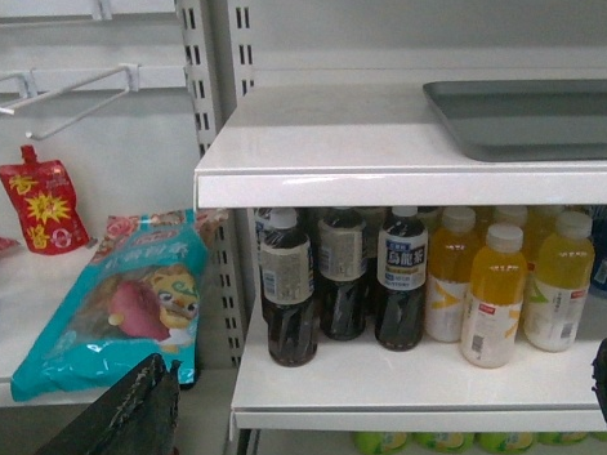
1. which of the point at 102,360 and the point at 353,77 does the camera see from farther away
point at 353,77
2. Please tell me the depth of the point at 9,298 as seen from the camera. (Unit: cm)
75.6
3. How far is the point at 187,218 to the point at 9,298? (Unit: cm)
27.5
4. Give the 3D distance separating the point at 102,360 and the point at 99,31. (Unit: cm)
47.2
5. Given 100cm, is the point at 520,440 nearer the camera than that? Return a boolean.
True
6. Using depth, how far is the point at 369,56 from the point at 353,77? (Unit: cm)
3.8
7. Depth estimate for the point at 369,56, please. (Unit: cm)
76.3
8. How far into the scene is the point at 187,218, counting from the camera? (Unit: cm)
85.0
